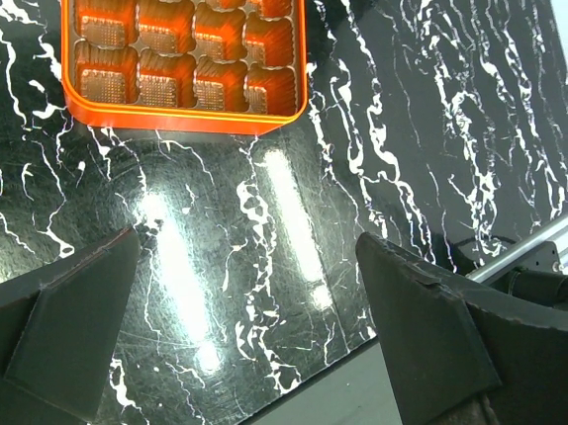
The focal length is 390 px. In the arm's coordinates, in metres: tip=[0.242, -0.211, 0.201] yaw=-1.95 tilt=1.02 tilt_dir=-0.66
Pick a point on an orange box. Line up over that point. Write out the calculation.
Orange box: at (182, 120)
Spot straight below the gripper: (155, 232)
Gap right in the picture ≈ 0.008 m
Gap up in the picture ≈ 0.085 m
Picture right, in the arm's axes = (cos(yaw), sin(yaw)) = (cos(-1.95), sin(-1.95)) = (-0.370, -0.929)
Picture up, in the arm's axes = (-sin(yaw), cos(yaw)) = (0.929, -0.370)
Move = gap right · picture right + gap up · picture up = 0.008 · (-0.370, -0.929) + 0.085 · (0.929, -0.370) = (0.076, -0.039) m
Goal = tip + move = (0.242, -0.211) + (0.076, -0.039) = (0.318, -0.250) m
Length of the move = √(0.076² + (-0.039)²) = 0.085 m
Lined up to begin with (within 0.02 m)? 0.085 ≥ 0.02, so no
